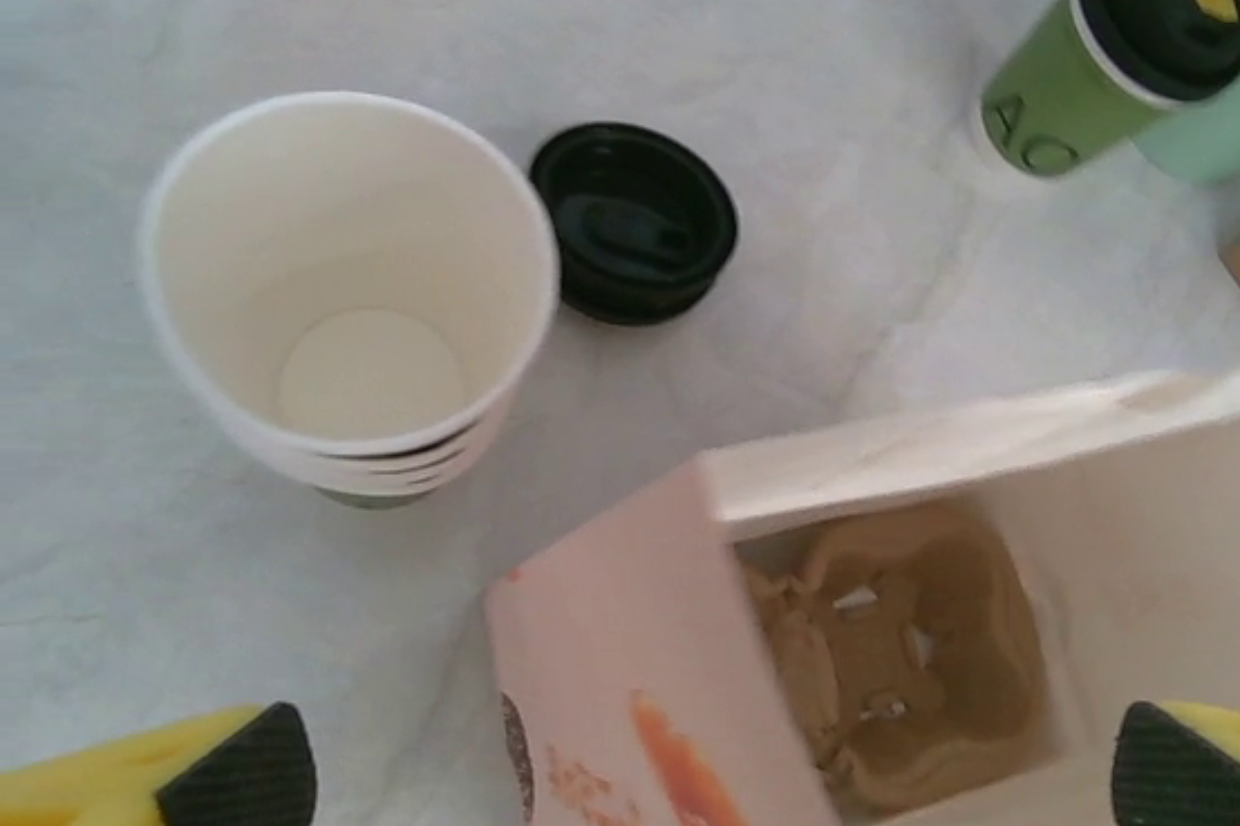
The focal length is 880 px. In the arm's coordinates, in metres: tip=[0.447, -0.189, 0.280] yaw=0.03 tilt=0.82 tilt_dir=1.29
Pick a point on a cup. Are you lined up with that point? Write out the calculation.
Cup: at (1068, 88)
Spot straight below the gripper: (497, 720)
Offset right in the image ~ 0.234 m
Offset up in the image ~ 0.272 m
Image right, in the arm's axes = (cos(yaw), sin(yaw)) = (cos(0.03), sin(0.03)) = (1.000, 0.030)
Image up, in the arm's axes = (-sin(yaw), cos(yaw)) = (-0.030, 1.000)
Move = offset right * image right + offset up * image up = 0.234 * (1.000, 0.030) + 0.272 * (-0.030, 1.000) = (0.226, 0.279) m
New position = tip + move = (0.447, -0.189) + (0.226, 0.279) = (0.673, 0.090) m
Length of the move = sqrt(0.226**2 + 0.279**2) = 0.359 m
Lined up (within 0.02 m)? 0.359 >= 0.02, so no
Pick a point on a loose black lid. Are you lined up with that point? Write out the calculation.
Loose black lid: at (634, 220)
Spot straight below the gripper: (497, 720)
Offset right in the image ~ 0.043 m
Offset up in the image ~ 0.201 m
Image right, in the arm's axes = (cos(yaw), sin(yaw)) = (cos(0.03), sin(0.03)) = (1.000, 0.030)
Image up, in the arm's axes = (-sin(yaw), cos(yaw)) = (-0.030, 1.000)
Move = offset right * image right + offset up * image up = 0.043 * (1.000, 0.030) + 0.201 * (-0.030, 1.000) = (0.037, 0.202) m
New position = tip + move = (0.447, -0.189) + (0.037, 0.202) = (0.484, 0.013) m
Length of the move = sqrt(0.037**2 + 0.202**2) = 0.205 m
Lined up (within 0.02 m)? 0.205 >= 0.02, so no
